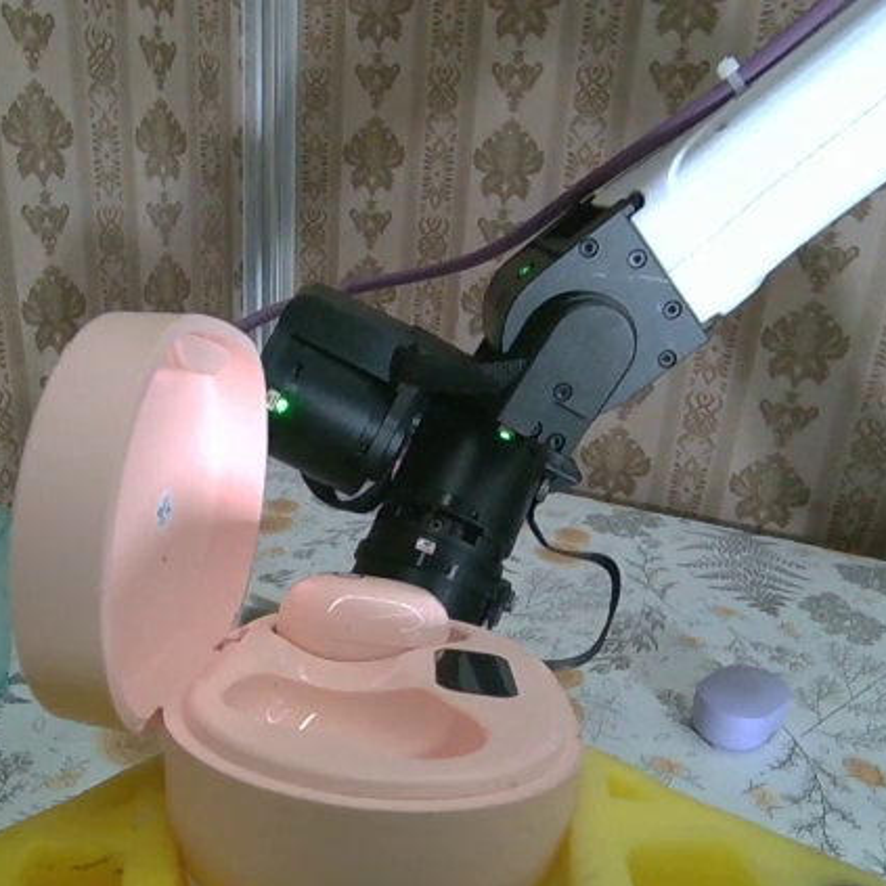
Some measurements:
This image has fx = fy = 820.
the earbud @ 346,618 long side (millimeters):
18
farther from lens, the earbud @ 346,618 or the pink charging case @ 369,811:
earbud
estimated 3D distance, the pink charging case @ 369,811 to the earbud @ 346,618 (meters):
0.026
